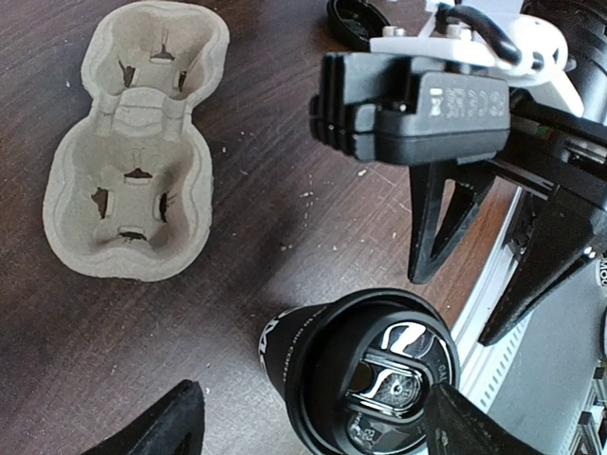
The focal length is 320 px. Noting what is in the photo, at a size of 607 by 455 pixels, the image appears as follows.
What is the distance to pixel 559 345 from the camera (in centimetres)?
40.1

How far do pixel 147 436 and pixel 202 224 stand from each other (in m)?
0.13

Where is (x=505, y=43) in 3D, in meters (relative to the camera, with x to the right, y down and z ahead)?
(0.044, -0.044, 0.054)

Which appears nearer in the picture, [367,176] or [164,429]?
[164,429]

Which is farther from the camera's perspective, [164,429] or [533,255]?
[533,255]

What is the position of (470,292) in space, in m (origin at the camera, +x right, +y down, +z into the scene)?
(0.177, 0.062, 0.322)

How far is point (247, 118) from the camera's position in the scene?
25.0 centimetres

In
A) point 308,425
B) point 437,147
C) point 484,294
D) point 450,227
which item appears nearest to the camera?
point 437,147

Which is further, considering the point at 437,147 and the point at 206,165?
the point at 206,165

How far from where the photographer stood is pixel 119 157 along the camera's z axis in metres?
0.19

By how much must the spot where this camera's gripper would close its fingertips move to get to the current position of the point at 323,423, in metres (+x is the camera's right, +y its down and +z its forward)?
(0.003, 0.020, 0.017)

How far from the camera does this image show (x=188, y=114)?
0.619 ft

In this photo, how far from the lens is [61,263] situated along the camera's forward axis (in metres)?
0.17

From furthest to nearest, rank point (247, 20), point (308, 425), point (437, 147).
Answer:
point (247, 20)
point (308, 425)
point (437, 147)

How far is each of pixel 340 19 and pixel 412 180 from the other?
239 millimetres

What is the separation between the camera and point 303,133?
26.9cm

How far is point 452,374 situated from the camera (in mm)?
132

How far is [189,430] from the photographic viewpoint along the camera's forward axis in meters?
0.08

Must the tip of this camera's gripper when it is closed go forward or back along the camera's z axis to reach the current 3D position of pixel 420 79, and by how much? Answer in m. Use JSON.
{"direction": "back", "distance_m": 0.037}

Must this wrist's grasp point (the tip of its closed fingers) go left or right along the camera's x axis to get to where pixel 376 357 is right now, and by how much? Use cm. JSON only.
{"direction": "right", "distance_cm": 2.4}

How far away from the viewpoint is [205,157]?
187mm

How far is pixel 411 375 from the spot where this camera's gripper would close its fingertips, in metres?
0.05

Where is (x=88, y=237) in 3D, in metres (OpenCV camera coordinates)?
(-0.147, 0.000, 0.174)

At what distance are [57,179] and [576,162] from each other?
0.833 ft

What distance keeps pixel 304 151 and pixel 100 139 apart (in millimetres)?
164

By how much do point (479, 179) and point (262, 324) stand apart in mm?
175

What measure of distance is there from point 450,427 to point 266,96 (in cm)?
27.0
